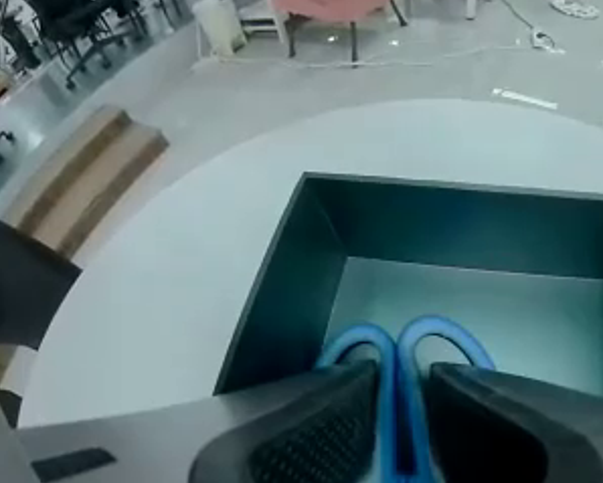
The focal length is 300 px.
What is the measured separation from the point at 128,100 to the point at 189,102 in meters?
0.608

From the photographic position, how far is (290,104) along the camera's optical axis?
5.874ft

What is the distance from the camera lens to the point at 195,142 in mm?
1863

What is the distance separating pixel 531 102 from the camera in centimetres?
122.0

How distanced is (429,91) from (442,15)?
49.16 inches

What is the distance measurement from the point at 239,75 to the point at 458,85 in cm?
158.6

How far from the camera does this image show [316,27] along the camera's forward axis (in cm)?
234.0

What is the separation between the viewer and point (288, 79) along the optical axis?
1.959 meters

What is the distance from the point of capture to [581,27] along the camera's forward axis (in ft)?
4.728

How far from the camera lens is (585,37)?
4.471 feet

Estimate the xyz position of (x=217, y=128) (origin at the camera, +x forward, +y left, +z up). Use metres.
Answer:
(1.875, 0.539, 0.681)

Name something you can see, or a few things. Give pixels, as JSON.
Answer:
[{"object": "box floor", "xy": [539, 296]}]

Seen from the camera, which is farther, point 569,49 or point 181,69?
point 181,69

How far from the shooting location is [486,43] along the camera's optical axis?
1.608 m

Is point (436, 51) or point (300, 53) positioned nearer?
point (436, 51)

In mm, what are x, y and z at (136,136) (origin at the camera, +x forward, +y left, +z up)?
(1851, 1047, 619)

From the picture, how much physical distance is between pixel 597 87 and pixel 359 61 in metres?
1.570
